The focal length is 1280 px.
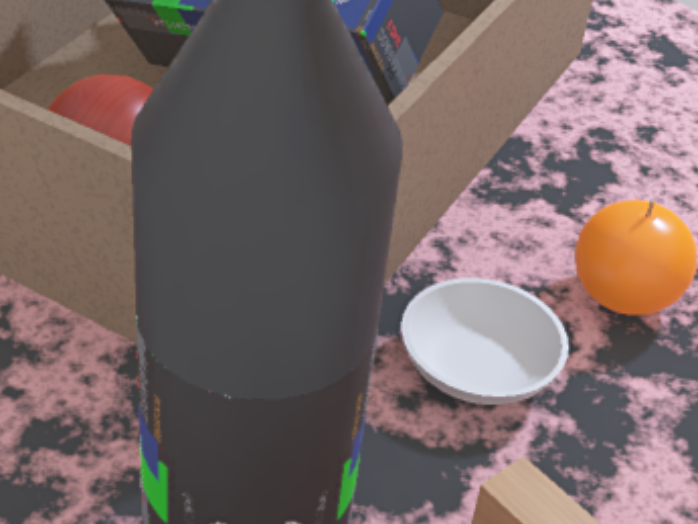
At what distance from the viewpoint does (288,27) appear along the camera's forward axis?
1.197ft

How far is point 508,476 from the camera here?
570mm

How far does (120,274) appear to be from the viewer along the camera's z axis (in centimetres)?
63.0

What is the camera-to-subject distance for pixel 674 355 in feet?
2.254

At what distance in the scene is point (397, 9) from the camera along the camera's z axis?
2.300 ft

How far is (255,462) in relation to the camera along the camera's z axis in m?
0.452

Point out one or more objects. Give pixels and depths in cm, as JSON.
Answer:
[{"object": "bowl", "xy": [484, 340], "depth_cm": 67.6}, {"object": "bottle", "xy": [257, 286], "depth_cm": 39.5}]

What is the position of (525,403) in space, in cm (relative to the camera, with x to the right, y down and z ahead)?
(8.7, 7.1, 65.1)

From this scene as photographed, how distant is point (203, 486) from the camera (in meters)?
0.466

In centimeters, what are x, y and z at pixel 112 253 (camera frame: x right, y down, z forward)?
(-11.7, -0.4, 62.4)

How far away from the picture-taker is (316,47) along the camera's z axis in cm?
37.0
